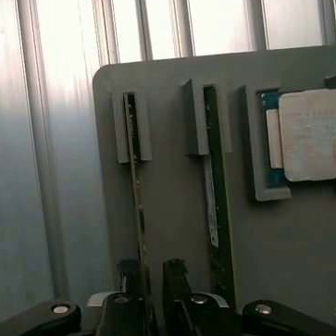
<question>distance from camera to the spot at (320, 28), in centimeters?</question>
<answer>20.3 centimeters</answer>
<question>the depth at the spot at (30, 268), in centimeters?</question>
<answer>18.7 centimeters</answer>
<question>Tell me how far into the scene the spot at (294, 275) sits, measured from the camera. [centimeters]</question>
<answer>19.9 centimeters</answer>
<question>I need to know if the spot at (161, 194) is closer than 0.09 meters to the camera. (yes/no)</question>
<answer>No</answer>
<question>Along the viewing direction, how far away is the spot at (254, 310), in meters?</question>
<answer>0.103 meters</answer>
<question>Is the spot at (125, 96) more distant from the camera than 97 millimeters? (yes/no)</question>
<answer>Yes</answer>
